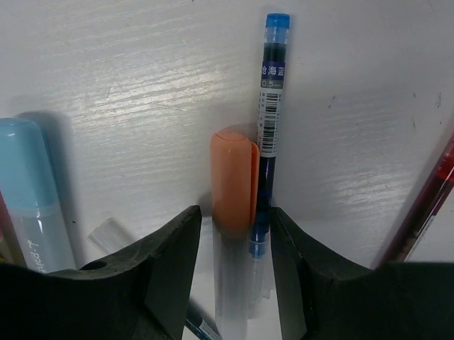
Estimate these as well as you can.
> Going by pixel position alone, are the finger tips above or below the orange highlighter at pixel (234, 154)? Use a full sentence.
The finger tips appear below the orange highlighter at pixel (234, 154) in the image.
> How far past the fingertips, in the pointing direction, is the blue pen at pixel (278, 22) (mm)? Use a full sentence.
Depth-wise, along the approach, the blue pen at pixel (278, 22) lies in front of the fingers by 39 millimeters.
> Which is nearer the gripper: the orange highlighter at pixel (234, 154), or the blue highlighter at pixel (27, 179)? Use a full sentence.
Out of the orange highlighter at pixel (234, 154) and the blue highlighter at pixel (27, 179), the TCP is closer to the orange highlighter.
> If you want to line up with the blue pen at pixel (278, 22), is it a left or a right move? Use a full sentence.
Horizontally, the blue pen at pixel (278, 22) is offset from the gripper to the right.
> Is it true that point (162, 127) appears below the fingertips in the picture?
No.
